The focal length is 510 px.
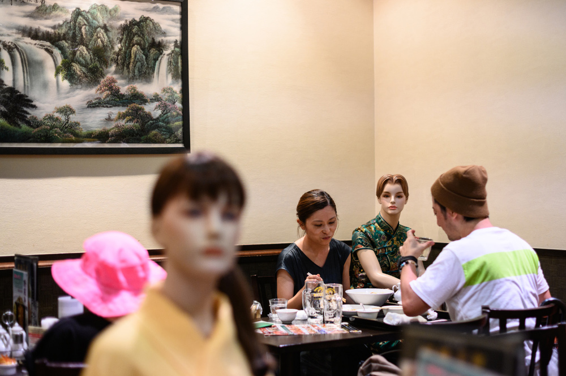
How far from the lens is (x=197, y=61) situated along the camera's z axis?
12.0ft

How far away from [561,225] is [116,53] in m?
2.93

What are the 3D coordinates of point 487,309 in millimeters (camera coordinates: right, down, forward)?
(651, 388, 1630)

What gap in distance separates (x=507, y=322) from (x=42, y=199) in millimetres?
2713

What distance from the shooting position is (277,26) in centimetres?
397

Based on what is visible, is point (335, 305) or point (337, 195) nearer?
point (335, 305)

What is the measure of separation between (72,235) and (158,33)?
57.9 inches

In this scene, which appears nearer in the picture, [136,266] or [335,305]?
[136,266]

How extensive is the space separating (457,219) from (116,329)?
1.63 m

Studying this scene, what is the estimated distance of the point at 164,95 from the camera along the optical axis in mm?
3516

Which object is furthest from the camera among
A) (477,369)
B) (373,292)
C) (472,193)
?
(373,292)

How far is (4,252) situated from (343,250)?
2.07 m

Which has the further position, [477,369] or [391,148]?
[391,148]

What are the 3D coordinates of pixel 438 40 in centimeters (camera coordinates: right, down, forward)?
(115, -108, 376)

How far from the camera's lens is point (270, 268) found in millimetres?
3742

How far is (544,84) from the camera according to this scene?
2.99 m

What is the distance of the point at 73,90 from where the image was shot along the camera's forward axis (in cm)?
324

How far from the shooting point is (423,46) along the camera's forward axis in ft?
12.8

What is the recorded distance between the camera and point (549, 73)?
2.97 meters

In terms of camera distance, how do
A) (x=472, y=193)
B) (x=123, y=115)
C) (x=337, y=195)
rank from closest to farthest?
(x=472, y=193), (x=123, y=115), (x=337, y=195)

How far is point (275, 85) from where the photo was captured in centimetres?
394

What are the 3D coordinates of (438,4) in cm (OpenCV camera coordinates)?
(115, -136, 378)

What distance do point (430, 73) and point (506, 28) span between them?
684 millimetres
